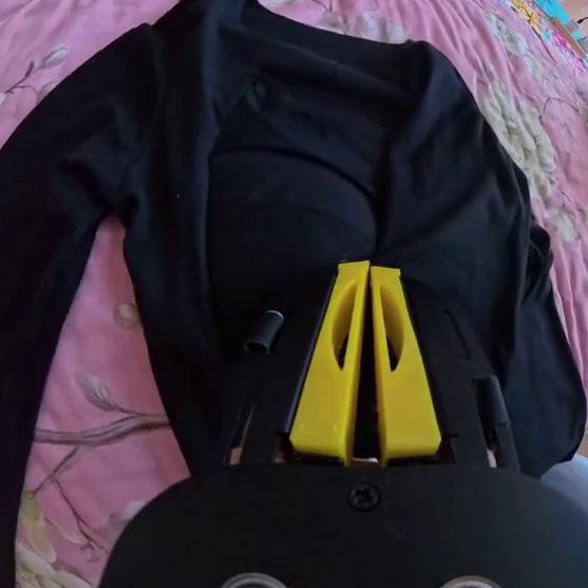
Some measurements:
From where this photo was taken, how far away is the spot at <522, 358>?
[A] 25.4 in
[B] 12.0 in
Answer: [B] 12.0 in
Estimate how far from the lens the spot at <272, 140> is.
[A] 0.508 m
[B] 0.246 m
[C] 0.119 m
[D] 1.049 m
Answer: [B] 0.246 m
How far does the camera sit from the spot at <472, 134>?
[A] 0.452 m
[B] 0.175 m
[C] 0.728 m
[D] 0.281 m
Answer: [D] 0.281 m
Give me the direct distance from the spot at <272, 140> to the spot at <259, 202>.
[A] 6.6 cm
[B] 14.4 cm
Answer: [A] 6.6 cm
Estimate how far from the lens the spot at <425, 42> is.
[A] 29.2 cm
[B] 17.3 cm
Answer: [A] 29.2 cm
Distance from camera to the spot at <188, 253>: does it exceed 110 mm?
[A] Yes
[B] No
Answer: [A] Yes
